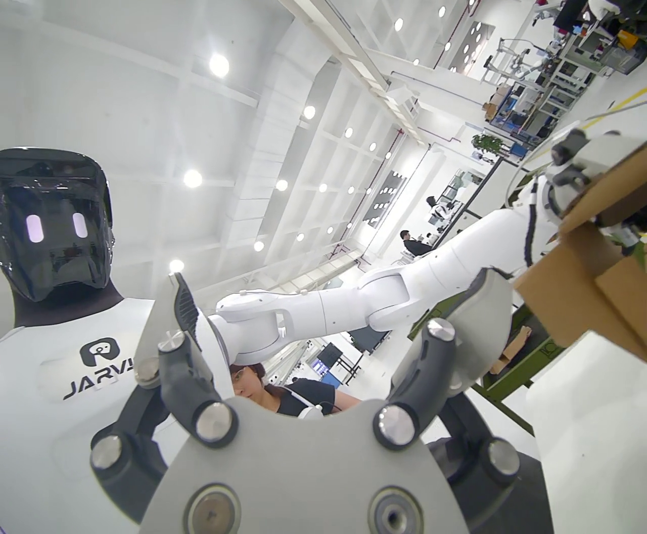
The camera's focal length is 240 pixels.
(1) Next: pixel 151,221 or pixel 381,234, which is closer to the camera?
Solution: Pixel 151,221, I think.
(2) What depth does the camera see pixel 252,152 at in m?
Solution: 3.82 metres from the camera.
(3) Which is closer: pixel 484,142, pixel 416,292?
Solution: That would be pixel 416,292.
